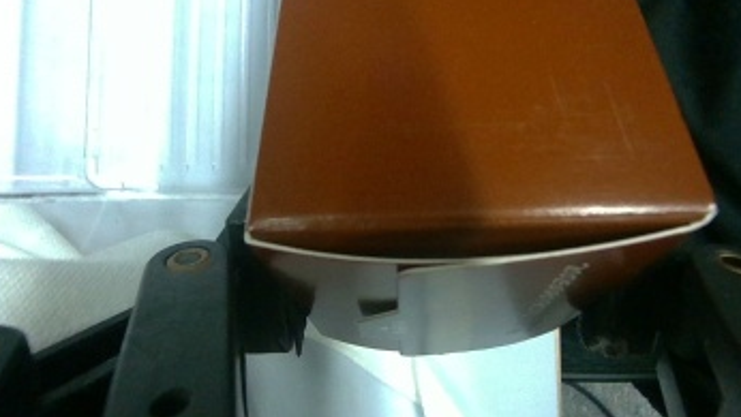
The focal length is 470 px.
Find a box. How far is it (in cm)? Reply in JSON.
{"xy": [472, 75], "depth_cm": 7.5}
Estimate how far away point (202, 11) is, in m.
0.196
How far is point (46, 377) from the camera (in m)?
0.065
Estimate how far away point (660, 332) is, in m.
0.078
